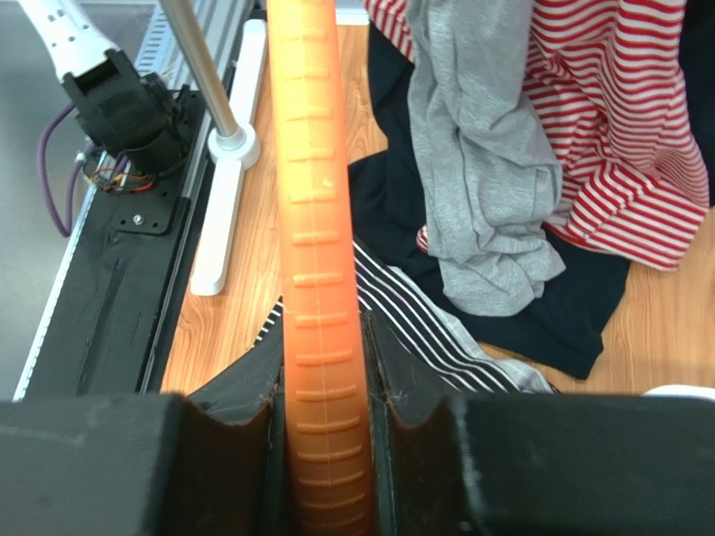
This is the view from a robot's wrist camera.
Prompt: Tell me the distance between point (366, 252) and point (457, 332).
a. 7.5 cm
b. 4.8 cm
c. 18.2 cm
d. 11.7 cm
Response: d

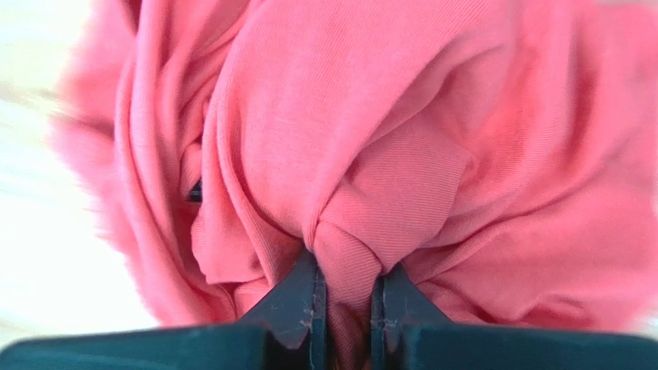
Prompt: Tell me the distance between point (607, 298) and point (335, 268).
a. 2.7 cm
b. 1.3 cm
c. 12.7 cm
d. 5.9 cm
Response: c

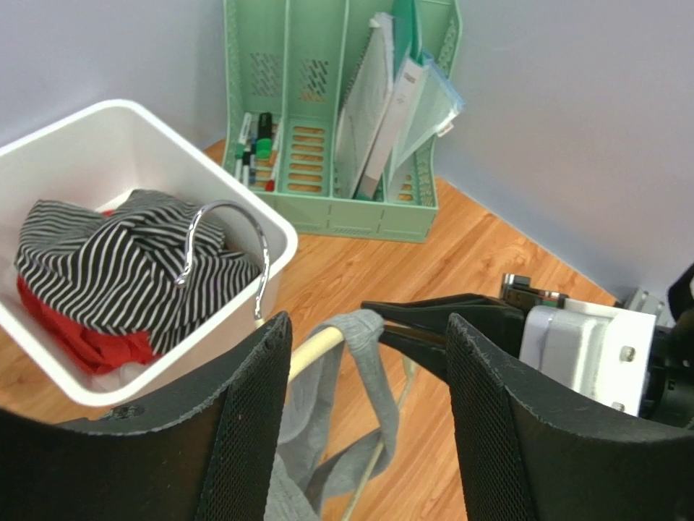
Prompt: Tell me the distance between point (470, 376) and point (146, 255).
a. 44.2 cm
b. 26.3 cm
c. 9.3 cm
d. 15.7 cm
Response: a

